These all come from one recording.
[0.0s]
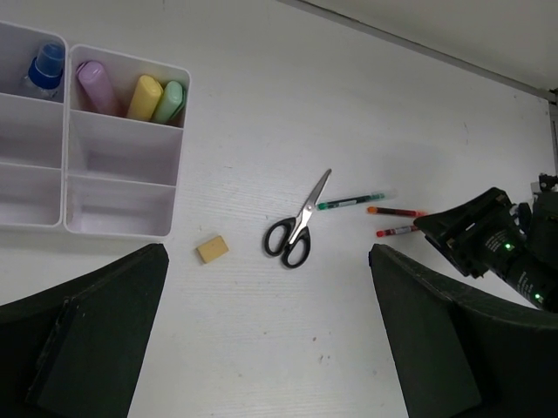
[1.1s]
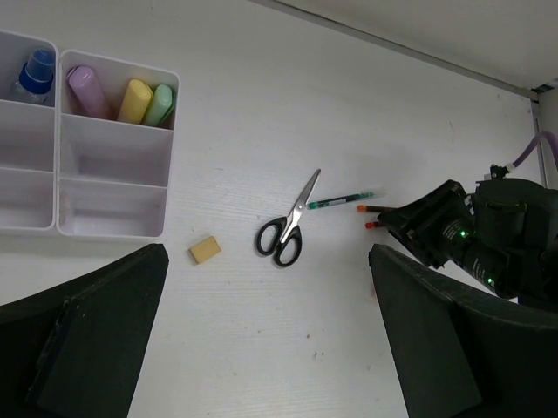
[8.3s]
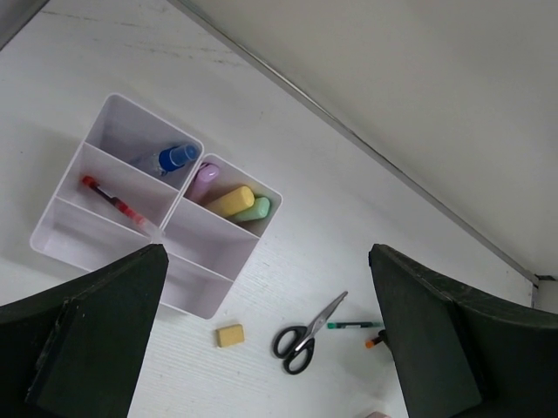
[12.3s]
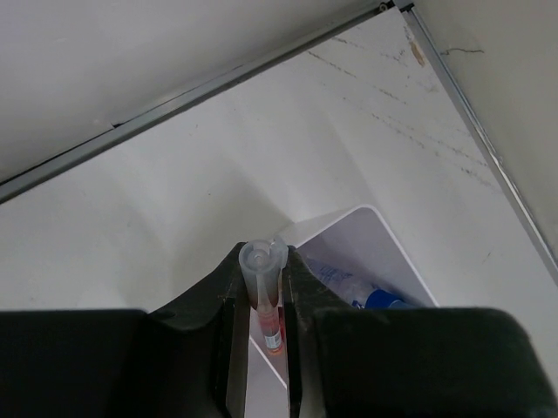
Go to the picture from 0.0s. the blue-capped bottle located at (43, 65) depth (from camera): 27.5 cm
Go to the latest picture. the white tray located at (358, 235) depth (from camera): 22.3 cm
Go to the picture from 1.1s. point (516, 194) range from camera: 32.7 cm
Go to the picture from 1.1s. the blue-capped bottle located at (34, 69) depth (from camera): 28.0 cm
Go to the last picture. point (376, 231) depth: 20.5 cm
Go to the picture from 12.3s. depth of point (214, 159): 30.8 cm
